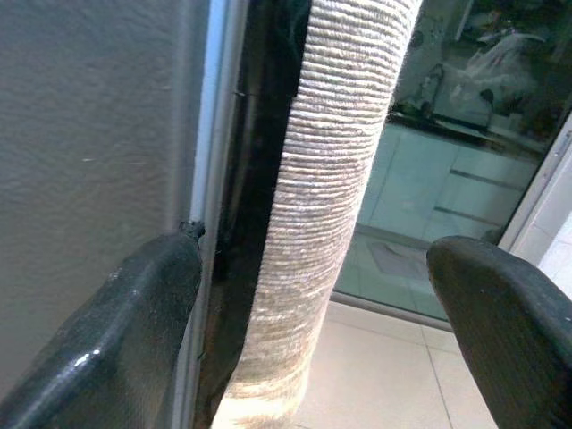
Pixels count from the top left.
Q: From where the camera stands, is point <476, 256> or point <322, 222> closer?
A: Point <476, 256>
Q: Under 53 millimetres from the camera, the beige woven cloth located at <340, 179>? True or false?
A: False
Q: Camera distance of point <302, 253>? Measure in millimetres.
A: 104 millimetres
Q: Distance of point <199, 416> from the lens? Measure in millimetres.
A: 123 millimetres
